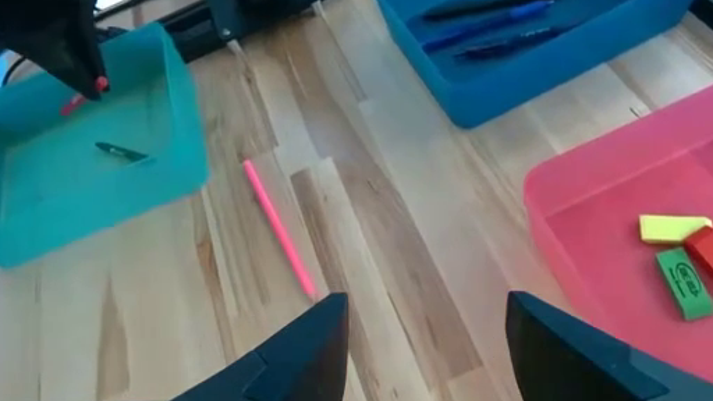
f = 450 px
**Question:** Am I, at my fingertips, closer than 50 centimeters to the pink pencil at pixel (265, 202)? Reply YES or NO.
**Answer:** YES

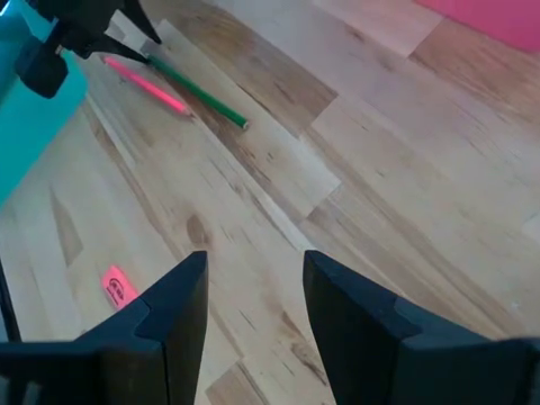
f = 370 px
**Question:** Am I, at my fingertips, closer than 60 centimeters to the green pencil? Reply YES or NO.
**Answer:** YES

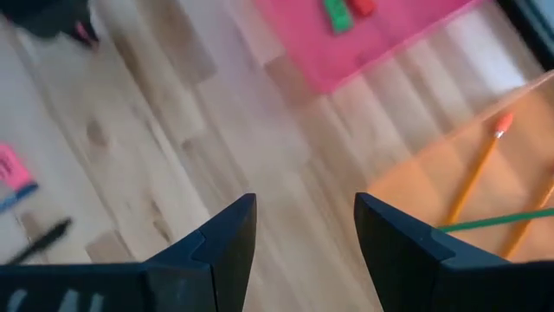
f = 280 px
**Question:** Am I, at my fingertips, closer than 49 centimeters to the pink bin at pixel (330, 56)? Reply YES or NO.
**Answer:** YES

